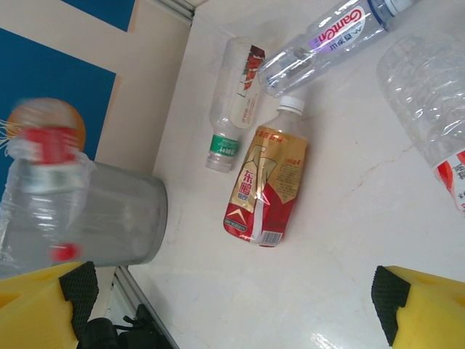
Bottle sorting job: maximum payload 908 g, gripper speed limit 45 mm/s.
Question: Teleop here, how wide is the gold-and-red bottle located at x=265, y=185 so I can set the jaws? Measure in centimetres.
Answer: 7.4 cm.

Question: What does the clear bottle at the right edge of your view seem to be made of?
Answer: It seems to be made of thin, transparent plastic.

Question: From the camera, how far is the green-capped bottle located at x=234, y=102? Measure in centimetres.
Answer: 41.7 cm.

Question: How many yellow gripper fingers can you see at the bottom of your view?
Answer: Two

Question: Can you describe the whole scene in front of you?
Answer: Several plastic bottles are lying on a white surface, including a wrapped gold-and-red one and some clear ones. On the left there is a greyish, see-through container with a blurry bottle with a red label at it, near a blue panel. The yellow tips of my gripper show at the bottom corners.

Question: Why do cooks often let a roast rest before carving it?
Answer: Resting helps the meat hold on to its juices, so less runs out when it is carved.

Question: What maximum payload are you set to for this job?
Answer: 908 g

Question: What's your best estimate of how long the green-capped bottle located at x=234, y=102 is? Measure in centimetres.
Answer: 19.6 cm.

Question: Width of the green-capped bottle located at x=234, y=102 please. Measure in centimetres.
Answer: 7.1 cm.

